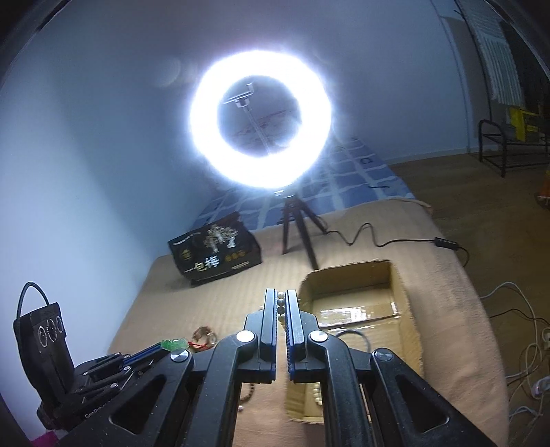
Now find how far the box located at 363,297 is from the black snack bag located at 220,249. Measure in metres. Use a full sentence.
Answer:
The straight-line distance between the black snack bag located at 220,249 and the box located at 363,297 is 0.375 m.
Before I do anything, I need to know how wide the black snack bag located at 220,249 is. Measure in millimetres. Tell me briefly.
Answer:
The black snack bag located at 220,249 measures 152 mm across.
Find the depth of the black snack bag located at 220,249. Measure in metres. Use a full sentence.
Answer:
In this image, the depth of the black snack bag located at 220,249 is roughly 0.552 m.
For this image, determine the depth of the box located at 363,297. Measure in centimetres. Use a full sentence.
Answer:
Seen from the camera, the box located at 363,297 lies at a depth of 36.2 cm.
